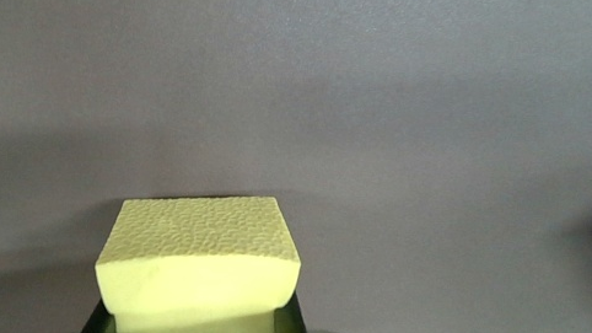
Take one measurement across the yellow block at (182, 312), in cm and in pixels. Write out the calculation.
Physical span ≈ 4.7 cm
Endpoints: (109, 312), (272, 312)
Span in the image = 272 − 109 = 163 px
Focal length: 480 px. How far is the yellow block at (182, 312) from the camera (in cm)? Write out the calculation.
Depth = focal length × physical span ÷ span in the image = 480 × 4.7 ÷ 163 = 13.8 cm
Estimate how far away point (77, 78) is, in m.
0.199
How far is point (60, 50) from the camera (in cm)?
19.7
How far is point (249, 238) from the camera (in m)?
0.145
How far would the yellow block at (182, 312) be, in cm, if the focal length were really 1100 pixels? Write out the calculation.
Depth = focal length × physical span ÷ span in the image = 1100 × 4.7 ÷ 163 = 31.7 cm
